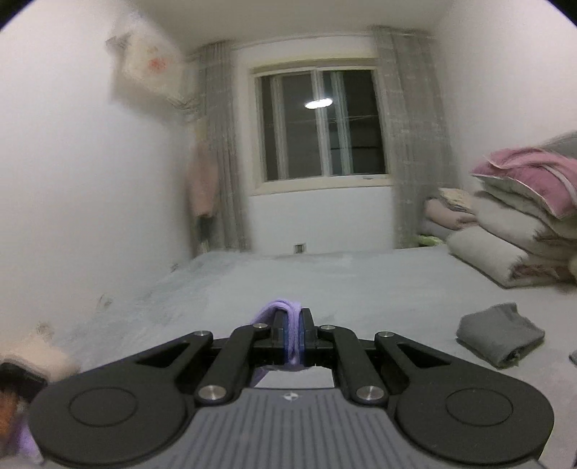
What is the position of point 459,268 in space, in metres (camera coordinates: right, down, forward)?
(0.720, 0.081, 0.976)

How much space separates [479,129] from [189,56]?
2.956 meters

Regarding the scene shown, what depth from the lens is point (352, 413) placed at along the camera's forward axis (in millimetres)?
49

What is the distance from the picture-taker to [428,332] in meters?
0.539

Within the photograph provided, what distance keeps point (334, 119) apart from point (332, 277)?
6.761ft

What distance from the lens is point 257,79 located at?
247.4 centimetres

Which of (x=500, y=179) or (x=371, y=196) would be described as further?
(x=371, y=196)

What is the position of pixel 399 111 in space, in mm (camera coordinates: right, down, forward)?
(1019, -1287, 2119)

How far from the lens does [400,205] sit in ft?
7.430

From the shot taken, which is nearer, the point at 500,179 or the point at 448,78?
the point at 500,179

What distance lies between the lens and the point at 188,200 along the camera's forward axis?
251.7cm

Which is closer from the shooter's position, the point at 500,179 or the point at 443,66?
the point at 500,179

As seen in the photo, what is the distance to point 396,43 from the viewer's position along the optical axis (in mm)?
1987

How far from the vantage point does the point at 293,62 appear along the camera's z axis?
2.345 m

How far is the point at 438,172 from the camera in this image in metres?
2.212

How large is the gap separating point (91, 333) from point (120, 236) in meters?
1.220

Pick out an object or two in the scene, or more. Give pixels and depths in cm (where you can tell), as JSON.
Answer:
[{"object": "purple garment", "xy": [285, 307]}, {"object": "window", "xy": [321, 123]}, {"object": "bed", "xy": [325, 278], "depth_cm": 104.1}, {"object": "folded grey garment", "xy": [501, 334], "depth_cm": 39.6}]

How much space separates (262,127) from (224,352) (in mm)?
2828
